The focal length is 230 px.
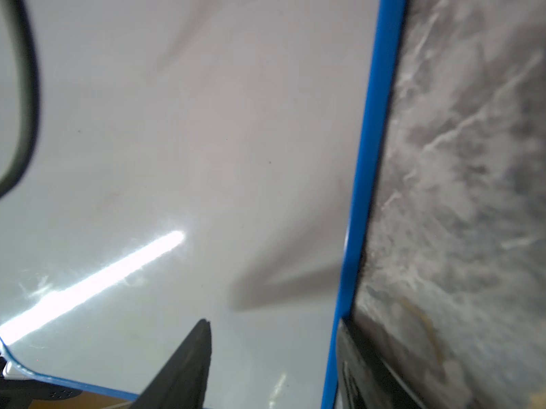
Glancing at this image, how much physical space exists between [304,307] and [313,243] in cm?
3.3

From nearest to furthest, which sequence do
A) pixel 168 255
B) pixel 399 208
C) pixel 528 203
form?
1. pixel 528 203
2. pixel 399 208
3. pixel 168 255

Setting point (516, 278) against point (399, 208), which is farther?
point (399, 208)

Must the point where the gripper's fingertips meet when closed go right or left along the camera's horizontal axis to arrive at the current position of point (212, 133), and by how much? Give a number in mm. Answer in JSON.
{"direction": "left", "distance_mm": 23}

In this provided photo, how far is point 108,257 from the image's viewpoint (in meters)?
0.109

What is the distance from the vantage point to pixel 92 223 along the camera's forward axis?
4.03 inches

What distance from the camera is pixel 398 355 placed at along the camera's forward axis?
7.2cm

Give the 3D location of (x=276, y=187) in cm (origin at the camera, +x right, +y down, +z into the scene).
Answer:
(0.1, -0.6, 8.4)

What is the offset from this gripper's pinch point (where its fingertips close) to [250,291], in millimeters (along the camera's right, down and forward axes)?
(-12, -11, 13)

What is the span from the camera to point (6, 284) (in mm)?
126

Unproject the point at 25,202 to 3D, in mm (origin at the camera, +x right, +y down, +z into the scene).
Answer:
(-113, -1, 105)

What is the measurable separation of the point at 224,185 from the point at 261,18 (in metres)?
0.051

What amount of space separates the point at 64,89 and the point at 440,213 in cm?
12.3

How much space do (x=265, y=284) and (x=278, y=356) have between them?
4.6cm

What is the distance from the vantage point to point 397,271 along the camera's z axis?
0.228 ft

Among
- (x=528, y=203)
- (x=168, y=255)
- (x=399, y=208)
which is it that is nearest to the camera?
(x=528, y=203)

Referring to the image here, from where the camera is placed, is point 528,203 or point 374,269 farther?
point 374,269

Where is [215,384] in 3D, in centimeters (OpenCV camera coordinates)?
(-3.5, 10.2, 14.0)

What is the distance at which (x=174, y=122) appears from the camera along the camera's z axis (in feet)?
0.262

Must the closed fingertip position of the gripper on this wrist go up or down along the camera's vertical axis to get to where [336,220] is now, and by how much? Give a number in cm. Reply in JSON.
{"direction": "up", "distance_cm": 4.4}

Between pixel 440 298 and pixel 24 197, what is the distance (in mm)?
163

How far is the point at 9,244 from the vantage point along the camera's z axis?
117mm

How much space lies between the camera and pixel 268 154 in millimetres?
79

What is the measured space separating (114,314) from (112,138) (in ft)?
0.304

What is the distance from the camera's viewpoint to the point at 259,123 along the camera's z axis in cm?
7.6

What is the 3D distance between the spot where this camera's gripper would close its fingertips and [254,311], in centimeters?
2.1

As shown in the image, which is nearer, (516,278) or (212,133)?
(516,278)
